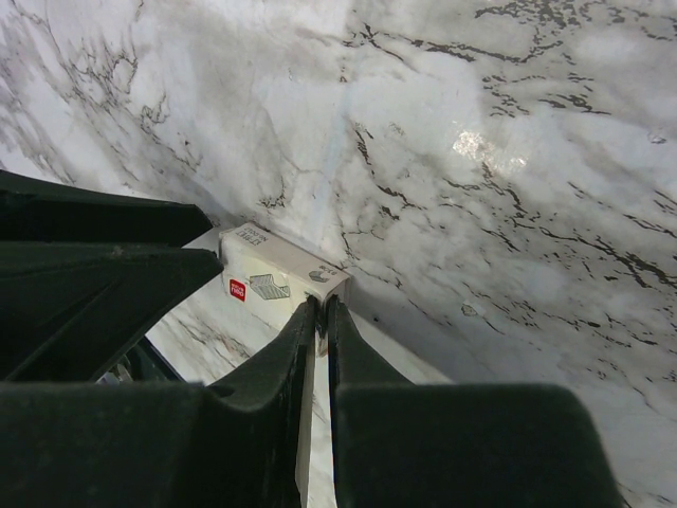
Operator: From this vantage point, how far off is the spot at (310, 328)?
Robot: Looks like 0.123 meters.
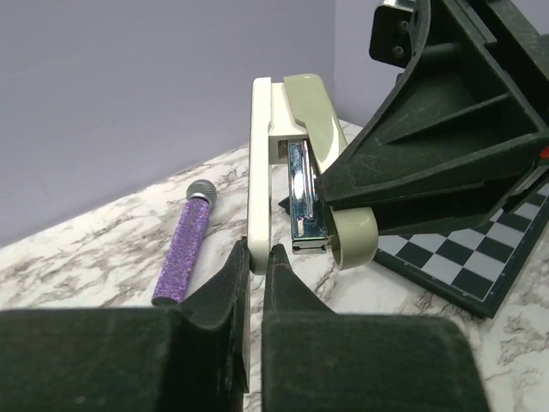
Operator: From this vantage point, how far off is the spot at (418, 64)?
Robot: Looks like 0.146 meters.
